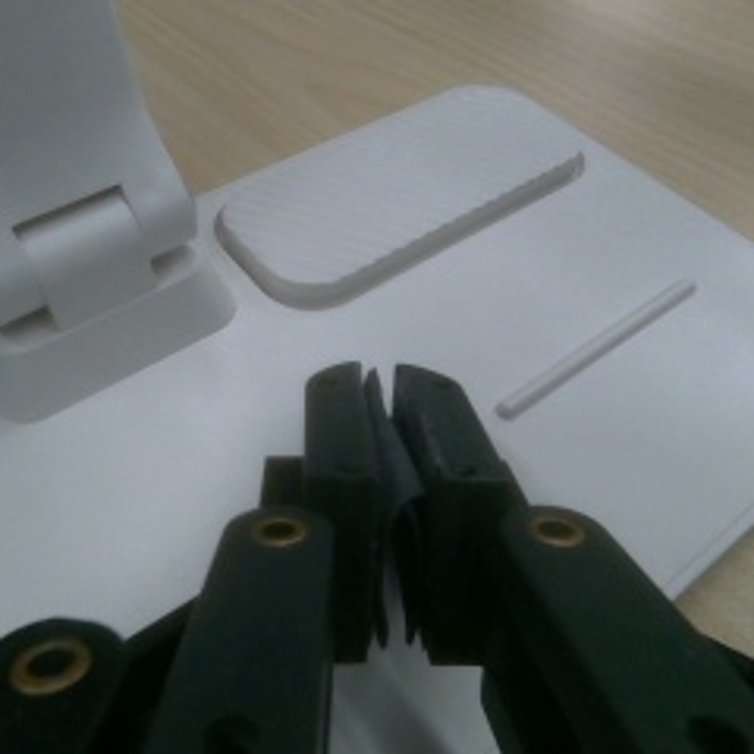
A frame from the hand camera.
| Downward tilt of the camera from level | 51° |
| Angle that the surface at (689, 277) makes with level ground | 4° |
